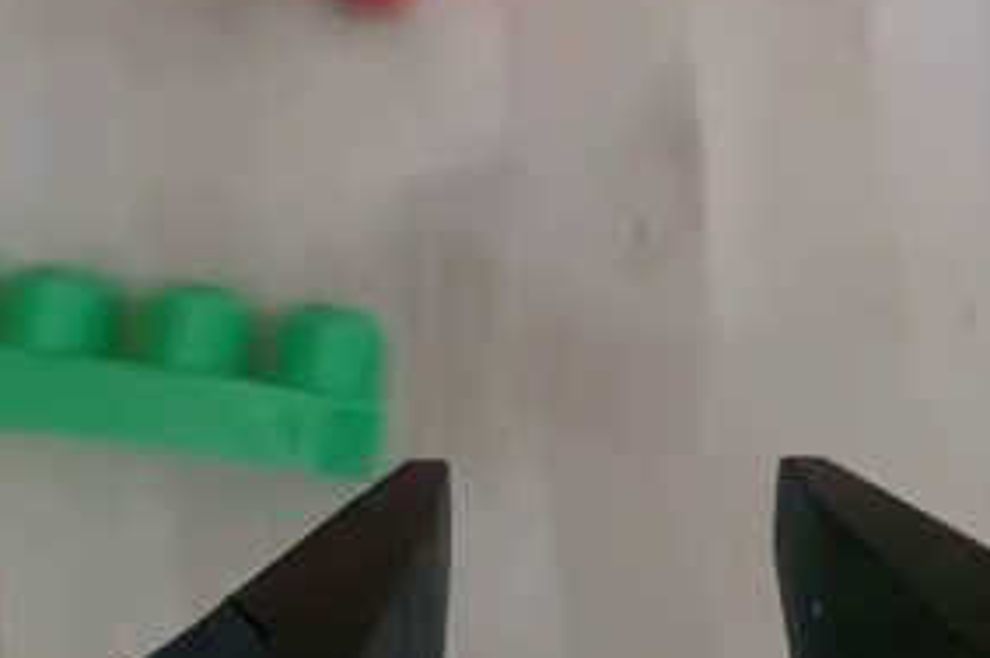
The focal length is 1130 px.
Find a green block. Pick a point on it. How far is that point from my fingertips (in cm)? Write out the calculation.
Where the fingertips would meet: pixel (615, 497), depth: about 10.9 cm
Green block: pixel (22, 355), depth: about 24.9 cm
Ahead = object depth - fingertip depth = 24.9 - 10.9 = 14.0 cm
Right of the fingertips: about -11.7 cm
Down from the fingertips: about -0.7 cm
Distance = sqrt(ahead^2 + right^2 + down^2) = sqrt(14.0^2 + (-11.7)^2 + (-0.7)^2) = 18.3 cm
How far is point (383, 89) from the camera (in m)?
0.281
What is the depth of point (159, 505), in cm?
28.1
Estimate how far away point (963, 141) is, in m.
0.290
